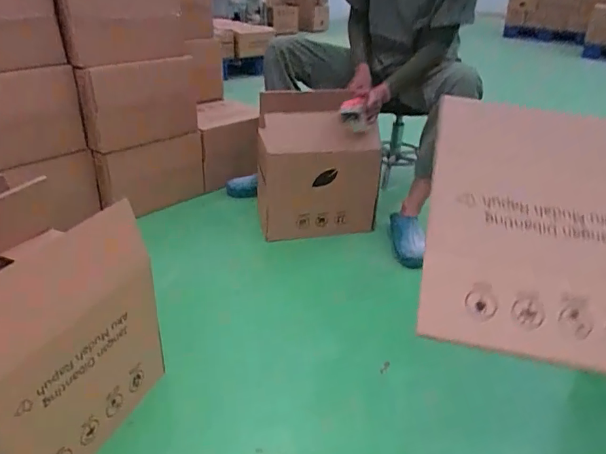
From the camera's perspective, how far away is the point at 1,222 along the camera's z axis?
3.885ft

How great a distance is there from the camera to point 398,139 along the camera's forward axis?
1.977 m

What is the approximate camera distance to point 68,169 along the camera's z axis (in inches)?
56.81

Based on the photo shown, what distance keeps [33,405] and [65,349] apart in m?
0.086

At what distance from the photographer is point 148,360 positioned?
3.218 feet

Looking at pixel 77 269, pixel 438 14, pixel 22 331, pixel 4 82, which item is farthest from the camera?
pixel 438 14

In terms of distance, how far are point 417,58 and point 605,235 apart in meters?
0.997

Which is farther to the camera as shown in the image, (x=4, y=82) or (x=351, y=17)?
(x=351, y=17)

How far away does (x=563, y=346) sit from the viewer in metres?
0.651

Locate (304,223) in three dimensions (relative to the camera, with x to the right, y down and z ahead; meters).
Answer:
(0.005, -0.012, 1.547)

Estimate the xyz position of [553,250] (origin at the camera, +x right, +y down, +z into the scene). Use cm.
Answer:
(37.9, 3.6, 72.8)

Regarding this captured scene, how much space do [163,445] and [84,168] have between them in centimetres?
93.0

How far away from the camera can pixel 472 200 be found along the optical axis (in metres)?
0.766

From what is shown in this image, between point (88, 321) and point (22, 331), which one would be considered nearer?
point (22, 331)

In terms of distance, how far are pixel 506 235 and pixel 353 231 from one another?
0.974m

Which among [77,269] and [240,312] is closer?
[77,269]

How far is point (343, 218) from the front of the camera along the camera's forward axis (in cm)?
161.3

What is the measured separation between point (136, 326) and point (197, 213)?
0.819 meters

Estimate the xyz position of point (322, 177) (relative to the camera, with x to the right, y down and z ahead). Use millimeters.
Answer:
(61, -152, 1478)

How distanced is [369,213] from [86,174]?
3.011ft

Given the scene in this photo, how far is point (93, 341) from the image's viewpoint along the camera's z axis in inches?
31.29

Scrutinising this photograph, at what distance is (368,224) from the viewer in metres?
1.676

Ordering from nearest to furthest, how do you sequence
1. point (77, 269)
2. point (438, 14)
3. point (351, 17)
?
point (77, 269) → point (438, 14) → point (351, 17)
